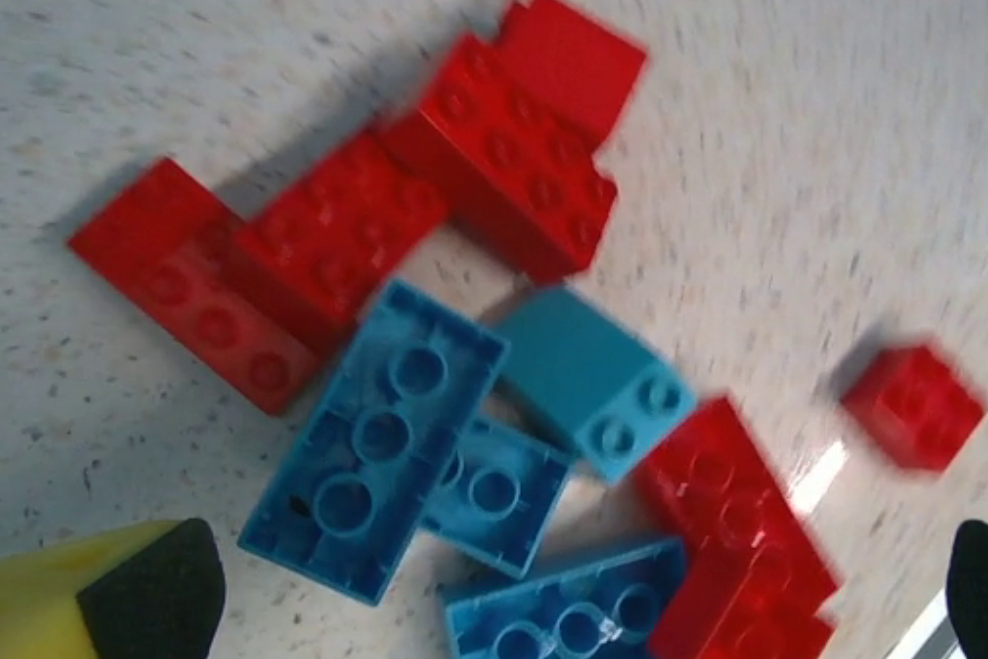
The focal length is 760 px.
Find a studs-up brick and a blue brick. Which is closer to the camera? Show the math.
Studs-up brick: pixel (155, 245), depth ≈ 18.3 cm
Blue brick: pixel (337, 515), depth ≈ 16.1 cm
Comparison: 16.1 < 18.3
Closer: blue brick
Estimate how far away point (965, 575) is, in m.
0.090
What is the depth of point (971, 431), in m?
0.236
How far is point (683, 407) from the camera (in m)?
0.190
